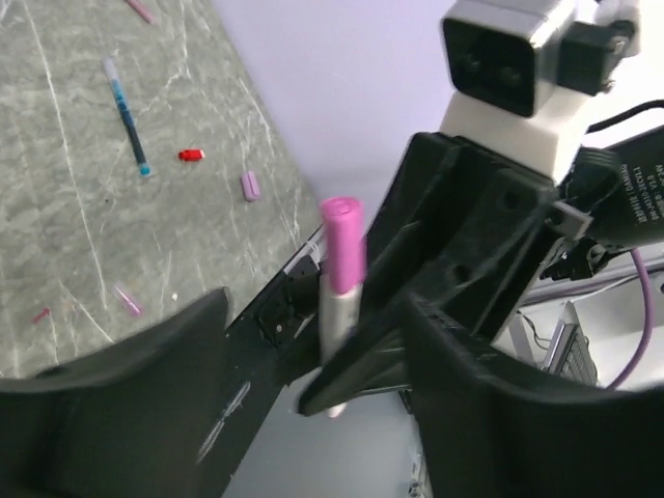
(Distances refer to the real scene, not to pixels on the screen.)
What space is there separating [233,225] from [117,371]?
0.51 metres

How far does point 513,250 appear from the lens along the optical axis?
0.15m

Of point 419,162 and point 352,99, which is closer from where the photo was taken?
point 419,162

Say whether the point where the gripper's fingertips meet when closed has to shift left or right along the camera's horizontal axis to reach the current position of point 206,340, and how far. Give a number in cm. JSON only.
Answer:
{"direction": "left", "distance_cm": 3.2}

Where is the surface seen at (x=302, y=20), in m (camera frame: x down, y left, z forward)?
(-0.423, 0.051, 0.736)

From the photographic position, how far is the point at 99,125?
0.44 meters

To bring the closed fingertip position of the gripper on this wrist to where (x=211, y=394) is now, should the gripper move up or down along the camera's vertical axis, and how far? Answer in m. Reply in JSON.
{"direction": "down", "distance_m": 0.028}

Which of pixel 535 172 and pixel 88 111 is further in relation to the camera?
pixel 88 111

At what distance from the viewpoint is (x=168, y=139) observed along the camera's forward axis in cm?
52.1

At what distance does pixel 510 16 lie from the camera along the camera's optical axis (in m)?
0.14

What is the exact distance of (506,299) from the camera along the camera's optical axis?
17.5cm

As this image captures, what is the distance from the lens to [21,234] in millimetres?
337

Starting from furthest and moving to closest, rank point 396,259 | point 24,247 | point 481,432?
point 24,247
point 396,259
point 481,432

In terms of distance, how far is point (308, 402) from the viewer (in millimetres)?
149

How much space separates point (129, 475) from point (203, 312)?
0.163 feet

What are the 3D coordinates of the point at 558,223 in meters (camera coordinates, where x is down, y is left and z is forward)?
(-0.011, -0.089, 0.157)

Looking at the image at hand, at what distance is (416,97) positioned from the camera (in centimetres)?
73.3

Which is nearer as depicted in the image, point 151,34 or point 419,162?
point 419,162

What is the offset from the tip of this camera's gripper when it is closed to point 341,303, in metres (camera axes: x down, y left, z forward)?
(-0.001, -0.010, -0.015)

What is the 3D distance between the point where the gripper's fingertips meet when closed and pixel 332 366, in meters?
0.03

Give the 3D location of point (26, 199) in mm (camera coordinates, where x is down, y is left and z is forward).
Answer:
(-45, 264, 349)

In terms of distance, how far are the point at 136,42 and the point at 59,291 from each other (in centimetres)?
35.5

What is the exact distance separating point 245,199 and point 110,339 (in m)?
0.31

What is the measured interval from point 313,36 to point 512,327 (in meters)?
0.69

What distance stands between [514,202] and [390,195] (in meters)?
0.05

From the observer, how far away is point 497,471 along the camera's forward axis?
0.216ft

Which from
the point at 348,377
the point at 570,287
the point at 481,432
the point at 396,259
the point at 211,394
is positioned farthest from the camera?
the point at 570,287
